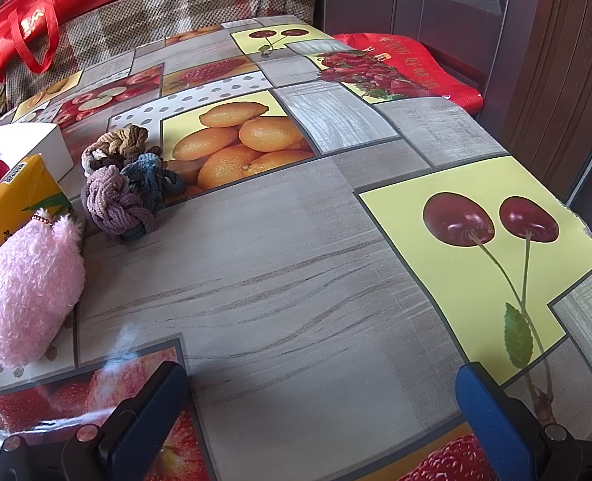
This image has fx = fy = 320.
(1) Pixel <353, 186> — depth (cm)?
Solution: 17.1
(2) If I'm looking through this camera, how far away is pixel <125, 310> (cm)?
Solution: 12.9
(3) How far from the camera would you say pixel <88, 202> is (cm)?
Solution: 13.3
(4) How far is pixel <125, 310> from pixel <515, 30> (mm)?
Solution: 564
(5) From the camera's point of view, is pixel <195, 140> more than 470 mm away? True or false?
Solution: False
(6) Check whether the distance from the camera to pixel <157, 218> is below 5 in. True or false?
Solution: False
